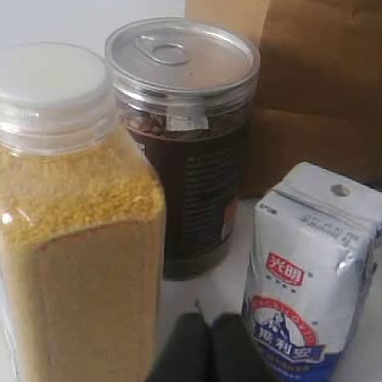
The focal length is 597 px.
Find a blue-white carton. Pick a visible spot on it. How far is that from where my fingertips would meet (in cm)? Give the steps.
Where the fingertips would meet: at (211, 356), depth ≈ 12.0 cm
Blue-white carton: at (317, 285), depth ≈ 22.8 cm
Forward = object depth − fingertip depth = 22.8 − 12.0 = 10.8 cm
Right of the fingertips ≈ 4.2 cm
Down from the fingertips ≈ 0.2 cm
Straight-line distance = √(forward² + right² + down²) = √(10.8² + 4.2² + 0.2²) = 11.6 cm
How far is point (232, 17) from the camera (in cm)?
31.9
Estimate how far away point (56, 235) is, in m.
0.173
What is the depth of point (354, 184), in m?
0.245
